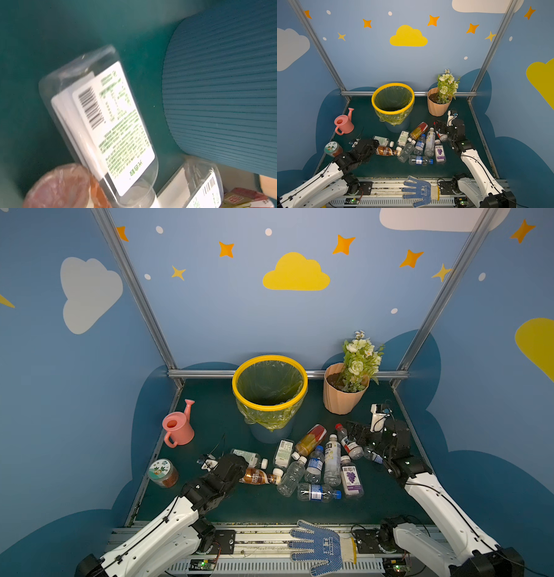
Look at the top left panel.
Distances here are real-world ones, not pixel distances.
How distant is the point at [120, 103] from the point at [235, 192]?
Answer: 30.7 cm
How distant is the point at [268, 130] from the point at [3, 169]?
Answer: 22.3 cm
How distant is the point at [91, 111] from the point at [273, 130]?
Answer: 15.6 cm
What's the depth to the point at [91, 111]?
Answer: 15.1 cm
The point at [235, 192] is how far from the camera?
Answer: 38.7 cm
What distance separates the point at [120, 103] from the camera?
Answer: 17.5 cm
